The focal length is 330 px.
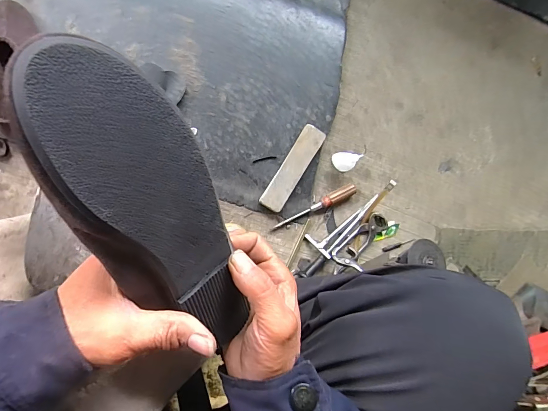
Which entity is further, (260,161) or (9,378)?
(260,161)

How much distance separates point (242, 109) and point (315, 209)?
249 mm

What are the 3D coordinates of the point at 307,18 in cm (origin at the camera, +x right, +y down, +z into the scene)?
(6.4, -37.6, 65.9)

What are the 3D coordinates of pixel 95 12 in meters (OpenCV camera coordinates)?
(-0.324, -0.349, 0.551)

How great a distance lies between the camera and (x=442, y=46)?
73.4 cm

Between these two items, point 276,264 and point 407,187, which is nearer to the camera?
point 276,264

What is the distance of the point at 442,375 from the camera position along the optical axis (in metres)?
0.273

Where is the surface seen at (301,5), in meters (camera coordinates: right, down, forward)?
(0.052, -0.401, 0.656)

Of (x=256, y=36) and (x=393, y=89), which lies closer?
(x=256, y=36)

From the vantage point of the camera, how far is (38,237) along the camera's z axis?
24.8 centimetres

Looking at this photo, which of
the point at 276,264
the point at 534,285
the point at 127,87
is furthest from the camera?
the point at 534,285

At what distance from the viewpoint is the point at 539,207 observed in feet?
2.497

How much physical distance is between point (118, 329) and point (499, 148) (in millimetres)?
823

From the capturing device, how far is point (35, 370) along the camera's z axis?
184 millimetres

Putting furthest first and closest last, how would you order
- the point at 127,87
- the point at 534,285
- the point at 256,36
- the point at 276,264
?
the point at 534,285, the point at 256,36, the point at 276,264, the point at 127,87

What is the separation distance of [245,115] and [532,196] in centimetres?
63.7

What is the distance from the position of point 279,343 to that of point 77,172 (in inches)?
6.79

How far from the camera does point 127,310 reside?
20.3 centimetres

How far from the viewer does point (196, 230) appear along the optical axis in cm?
21.7

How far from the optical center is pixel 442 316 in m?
0.287

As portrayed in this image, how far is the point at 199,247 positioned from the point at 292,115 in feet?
1.635

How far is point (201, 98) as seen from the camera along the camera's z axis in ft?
2.014

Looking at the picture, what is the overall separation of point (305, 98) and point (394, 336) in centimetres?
50.6
